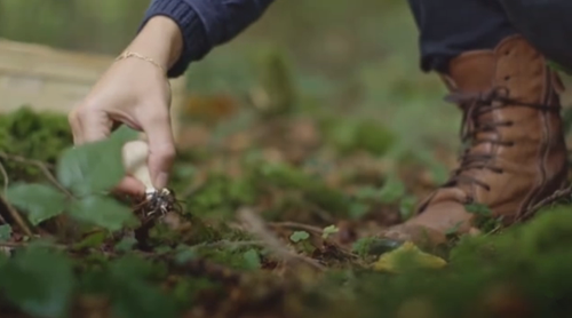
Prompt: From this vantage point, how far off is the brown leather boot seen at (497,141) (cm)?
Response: 164.0 centimetres

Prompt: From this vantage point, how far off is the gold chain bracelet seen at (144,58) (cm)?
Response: 142.0 centimetres

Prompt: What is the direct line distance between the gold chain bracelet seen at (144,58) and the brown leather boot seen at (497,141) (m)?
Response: 0.461 metres

